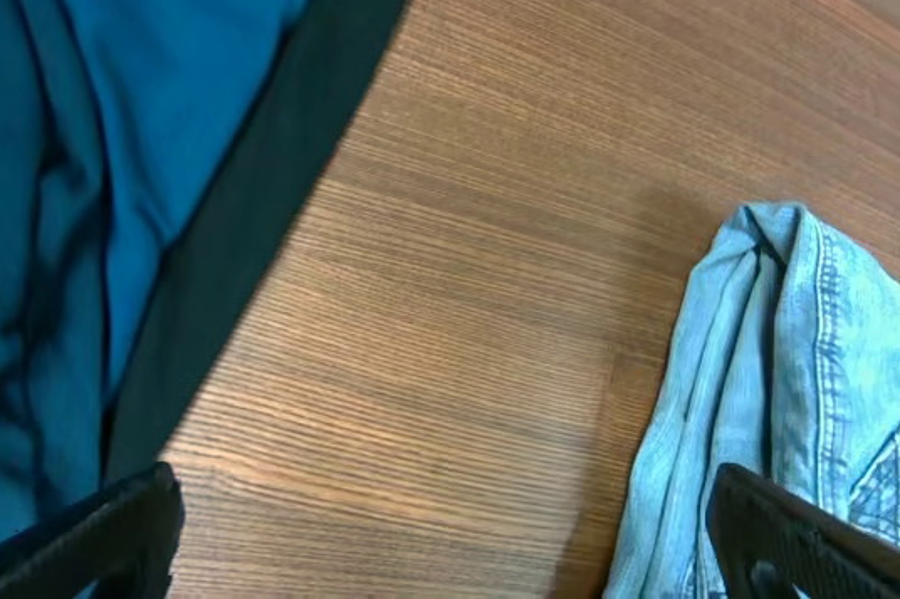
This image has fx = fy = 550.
Prompt: For the denim at pixel <823, 388>, what's the left/right correction for the gripper in centimeters? Number only. Count right as positive.
Response: 17.1

Prompt: Ignoring left-right and up-down, how far ahead of the fingers along the gripper's pointing direction is the denim at pixel <823, 388> in centimeters? Number only.
Response: 13.2

